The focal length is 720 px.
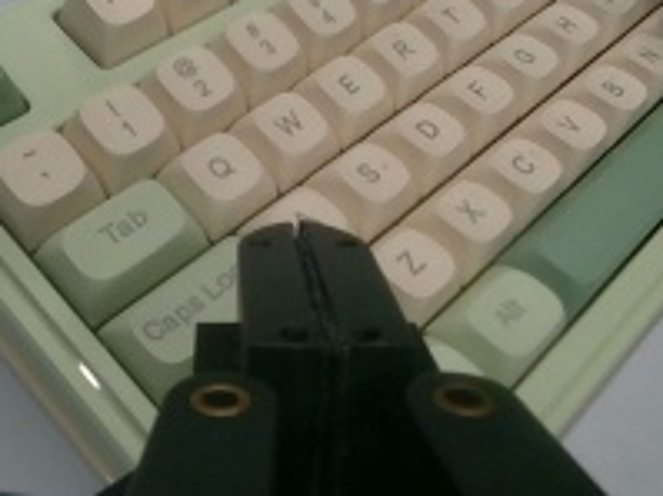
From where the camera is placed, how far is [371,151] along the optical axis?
0.150 meters

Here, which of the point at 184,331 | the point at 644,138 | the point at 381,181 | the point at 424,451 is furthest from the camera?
the point at 644,138

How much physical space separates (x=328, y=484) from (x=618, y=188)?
11.3cm

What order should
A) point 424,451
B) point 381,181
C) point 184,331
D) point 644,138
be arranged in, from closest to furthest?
point 424,451 < point 184,331 < point 381,181 < point 644,138

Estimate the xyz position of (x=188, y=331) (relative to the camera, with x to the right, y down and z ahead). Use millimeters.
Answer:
(-24, 14, 119)

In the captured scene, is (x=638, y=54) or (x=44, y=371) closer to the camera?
(x=44, y=371)

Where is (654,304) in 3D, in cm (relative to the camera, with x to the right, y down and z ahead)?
(6.4, 1.1, 15.8)

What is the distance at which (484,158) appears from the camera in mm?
161

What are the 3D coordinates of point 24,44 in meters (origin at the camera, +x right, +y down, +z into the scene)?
(-0.065, -0.044, 0.145)

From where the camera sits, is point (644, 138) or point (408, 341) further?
point (644, 138)

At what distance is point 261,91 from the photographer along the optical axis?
0.500ft

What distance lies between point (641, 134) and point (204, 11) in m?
0.103

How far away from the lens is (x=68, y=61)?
14.7 centimetres

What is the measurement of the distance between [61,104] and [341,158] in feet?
0.191

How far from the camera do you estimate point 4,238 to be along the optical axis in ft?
0.405

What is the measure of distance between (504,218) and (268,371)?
8.6 cm

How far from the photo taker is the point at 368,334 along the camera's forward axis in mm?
77

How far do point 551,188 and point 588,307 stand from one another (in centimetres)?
2.5

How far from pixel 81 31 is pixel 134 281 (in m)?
0.061

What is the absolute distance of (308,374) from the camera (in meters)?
0.075

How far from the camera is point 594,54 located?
0.626ft

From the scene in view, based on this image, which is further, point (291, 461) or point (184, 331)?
point (184, 331)

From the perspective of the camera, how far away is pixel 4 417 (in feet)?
0.436
